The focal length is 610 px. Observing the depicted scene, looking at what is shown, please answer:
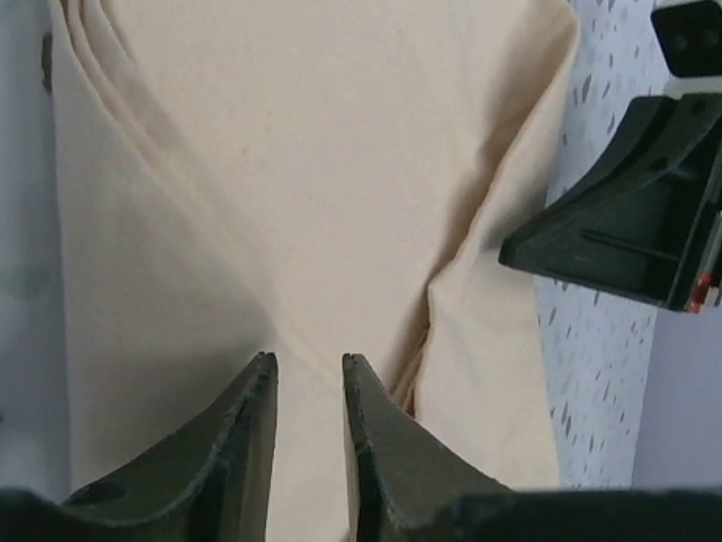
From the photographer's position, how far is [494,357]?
0.307m

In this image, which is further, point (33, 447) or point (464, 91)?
point (464, 91)

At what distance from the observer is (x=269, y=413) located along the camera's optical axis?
10.7cm

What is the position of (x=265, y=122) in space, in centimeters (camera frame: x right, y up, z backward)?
(-2.7, 4.2, -16.9)

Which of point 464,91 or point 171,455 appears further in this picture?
point 464,91

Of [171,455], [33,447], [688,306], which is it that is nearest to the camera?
[171,455]

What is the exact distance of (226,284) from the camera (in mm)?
162

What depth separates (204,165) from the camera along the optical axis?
0.498ft

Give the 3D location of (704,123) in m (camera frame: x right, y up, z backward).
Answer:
(0.153, 0.066, -0.271)

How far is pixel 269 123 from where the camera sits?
0.561 feet

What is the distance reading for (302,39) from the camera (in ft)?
0.572

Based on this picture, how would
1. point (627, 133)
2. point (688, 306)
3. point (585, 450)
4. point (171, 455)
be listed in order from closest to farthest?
1. point (171, 455)
2. point (688, 306)
3. point (627, 133)
4. point (585, 450)

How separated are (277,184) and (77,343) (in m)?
0.072

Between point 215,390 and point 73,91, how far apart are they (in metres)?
0.084

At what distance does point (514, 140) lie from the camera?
0.891 ft

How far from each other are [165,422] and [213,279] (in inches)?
1.51

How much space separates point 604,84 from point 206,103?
35.3 cm

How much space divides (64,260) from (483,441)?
0.241m

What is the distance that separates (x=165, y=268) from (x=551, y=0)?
9.44 inches

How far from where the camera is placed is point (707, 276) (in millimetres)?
282

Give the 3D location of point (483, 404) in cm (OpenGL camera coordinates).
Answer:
(6.1, -6.6, -30.6)

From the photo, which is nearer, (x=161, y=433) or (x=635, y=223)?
(x=161, y=433)

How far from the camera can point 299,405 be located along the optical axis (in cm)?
19.7
